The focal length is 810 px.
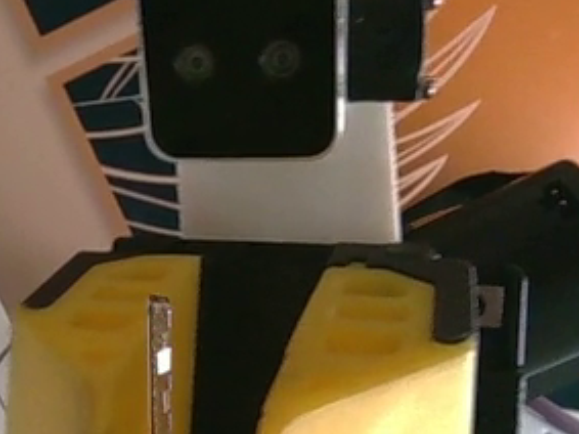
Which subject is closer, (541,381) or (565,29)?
(541,381)

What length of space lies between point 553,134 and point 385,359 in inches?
25.28

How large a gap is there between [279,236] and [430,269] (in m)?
0.040

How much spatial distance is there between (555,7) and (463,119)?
109 millimetres

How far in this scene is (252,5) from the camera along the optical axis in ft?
0.548

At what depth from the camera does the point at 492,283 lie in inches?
7.59

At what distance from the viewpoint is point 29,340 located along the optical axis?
11.8 cm

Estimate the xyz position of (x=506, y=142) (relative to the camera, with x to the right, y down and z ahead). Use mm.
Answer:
(175, -59, 715)

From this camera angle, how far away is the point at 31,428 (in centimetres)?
11.3

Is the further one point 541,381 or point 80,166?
point 80,166

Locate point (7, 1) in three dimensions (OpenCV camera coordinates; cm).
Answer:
(-23.1, -17.8, 65.3)

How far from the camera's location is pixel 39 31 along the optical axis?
66.0 cm

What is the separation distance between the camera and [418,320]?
0.128m

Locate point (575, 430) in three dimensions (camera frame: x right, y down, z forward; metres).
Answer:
(0.120, 0.092, 0.361)

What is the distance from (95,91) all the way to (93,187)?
0.080 meters

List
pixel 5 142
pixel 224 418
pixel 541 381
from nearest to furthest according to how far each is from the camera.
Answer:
pixel 224 418
pixel 541 381
pixel 5 142

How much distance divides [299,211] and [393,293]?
0.045 m

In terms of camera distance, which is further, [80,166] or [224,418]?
[80,166]

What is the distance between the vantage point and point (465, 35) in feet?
2.290

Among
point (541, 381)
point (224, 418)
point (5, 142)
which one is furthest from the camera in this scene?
point (5, 142)

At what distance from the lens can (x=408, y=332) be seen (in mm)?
124

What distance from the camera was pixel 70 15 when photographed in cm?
66.2

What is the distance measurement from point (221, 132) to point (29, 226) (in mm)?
542
